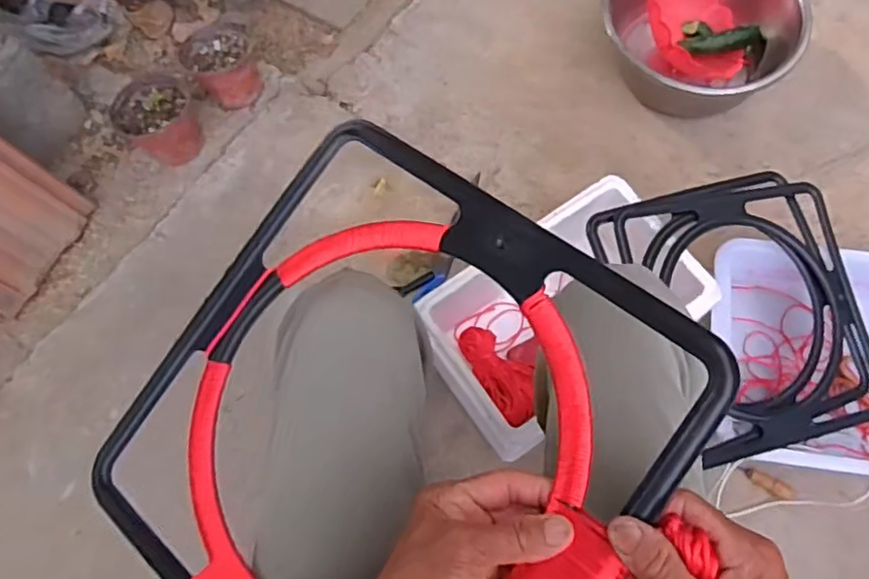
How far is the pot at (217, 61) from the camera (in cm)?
106.9
